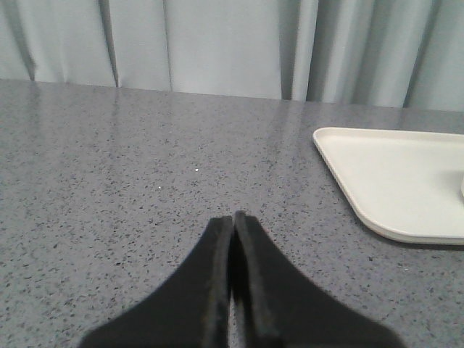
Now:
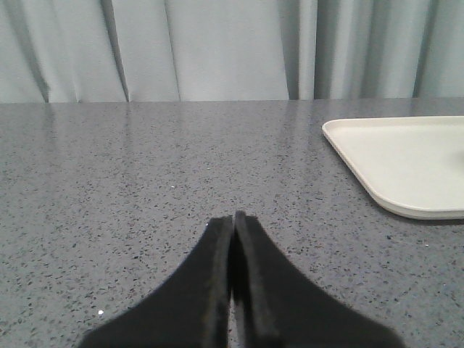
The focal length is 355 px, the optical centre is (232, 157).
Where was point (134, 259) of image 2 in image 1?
[116, 265]
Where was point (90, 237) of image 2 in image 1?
[72, 238]
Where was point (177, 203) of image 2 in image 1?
[163, 206]
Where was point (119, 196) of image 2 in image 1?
[103, 193]
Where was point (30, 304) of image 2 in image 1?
[7, 308]
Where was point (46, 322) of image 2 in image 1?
[24, 330]
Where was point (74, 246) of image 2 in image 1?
[55, 246]
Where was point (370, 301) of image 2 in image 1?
hidden
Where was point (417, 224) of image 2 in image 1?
[398, 246]
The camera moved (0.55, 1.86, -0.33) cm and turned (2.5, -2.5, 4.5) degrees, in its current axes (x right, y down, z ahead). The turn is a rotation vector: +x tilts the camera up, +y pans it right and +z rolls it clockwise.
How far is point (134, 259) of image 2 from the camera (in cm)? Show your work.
In image 1: (116, 265)
Lens distortion: small
With the camera's turn undone = (116, 265) rotated by (-2.5, 2.5, -4.5) degrees = (141, 289)
Shift in y = 289 - 259 = 30 px
Pixels from centre = 289 - 157 = 132 px
Depth = (focal length * move down - pixels from centre * move ahead) / shift = (355 * 1.86 - 132 * (-0.33)) / 30 = (660.3 - (-43.56)) / 30 = 703.86 / 30 = 23.5 cm
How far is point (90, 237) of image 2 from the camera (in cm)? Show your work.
In image 1: (72, 238)
Lens distortion: small
With the camera's turn undone = (72, 238) rotated by (-2.5, 2.5, -4.5) degrees = (96, 265)
Shift in y = 265 - 237 = 28 px
Pixels from centre = 265 - 157 = 108 px
Depth = (focal length * move down - pixels from centre * move ahead) / shift = (355 * 1.86 - 108 * (-0.33)) / 28 = (660.3 - (-35.64)) / 28 = 695.94 / 28 = 24.9 cm
